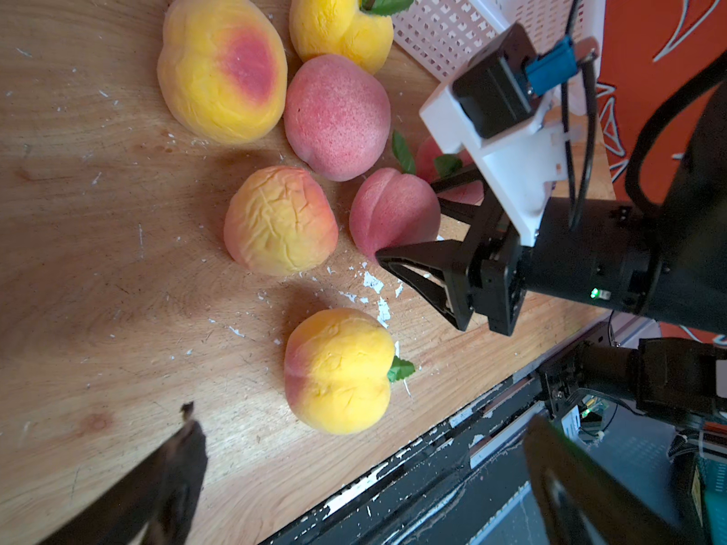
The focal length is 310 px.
After a horizontal mirror of the image, is the yellow peach at pixel (279, 228) found to the right or left of the leaf at pixel (400, 371)? Right
Measuring the gap starting at the yellow peach at pixel (279, 228) and ending at the gripper, which direction would the ruler point, from the camera's view, right or left? Right
